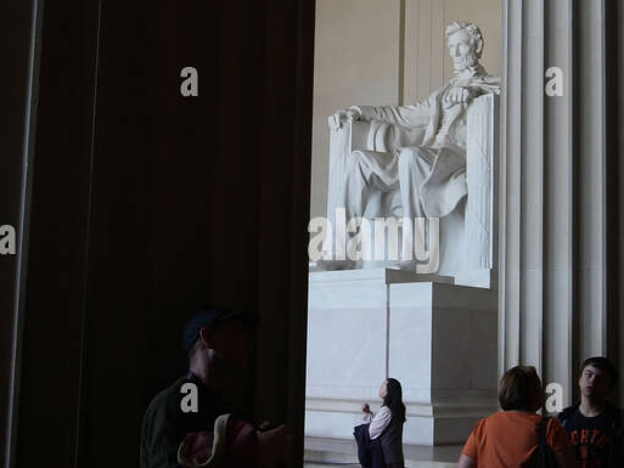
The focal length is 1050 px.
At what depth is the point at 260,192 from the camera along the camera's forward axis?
3.39m

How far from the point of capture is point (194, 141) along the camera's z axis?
10.5 ft

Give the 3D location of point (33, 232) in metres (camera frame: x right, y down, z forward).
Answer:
(-0.78, 0.00, 3.00)

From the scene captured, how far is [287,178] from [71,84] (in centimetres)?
78

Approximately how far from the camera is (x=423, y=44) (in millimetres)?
22498

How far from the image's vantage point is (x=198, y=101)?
127 inches

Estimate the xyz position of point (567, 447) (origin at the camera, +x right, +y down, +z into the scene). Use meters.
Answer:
(1.01, 0.84, 4.04)

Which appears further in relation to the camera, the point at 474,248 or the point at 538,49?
the point at 474,248

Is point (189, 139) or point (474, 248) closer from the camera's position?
point (189, 139)

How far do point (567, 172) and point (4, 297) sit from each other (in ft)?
11.1

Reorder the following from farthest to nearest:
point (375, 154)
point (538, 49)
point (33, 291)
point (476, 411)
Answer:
1. point (375, 154)
2. point (476, 411)
3. point (538, 49)
4. point (33, 291)

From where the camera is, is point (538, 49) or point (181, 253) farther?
point (538, 49)

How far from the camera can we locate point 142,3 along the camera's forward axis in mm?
3164

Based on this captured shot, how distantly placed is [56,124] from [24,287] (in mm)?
474

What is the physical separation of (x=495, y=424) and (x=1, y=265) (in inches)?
85.2

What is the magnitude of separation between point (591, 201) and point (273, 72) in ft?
8.26

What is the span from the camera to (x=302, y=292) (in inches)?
139

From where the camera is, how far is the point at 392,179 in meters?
16.6

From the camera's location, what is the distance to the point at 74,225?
304cm

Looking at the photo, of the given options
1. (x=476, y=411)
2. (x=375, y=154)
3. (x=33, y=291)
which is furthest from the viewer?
(x=375, y=154)

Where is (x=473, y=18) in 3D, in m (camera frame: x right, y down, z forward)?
(3.32, -4.38, 21.59)

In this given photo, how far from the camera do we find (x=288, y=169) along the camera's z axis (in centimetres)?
352

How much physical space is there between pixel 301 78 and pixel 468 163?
12.2 metres
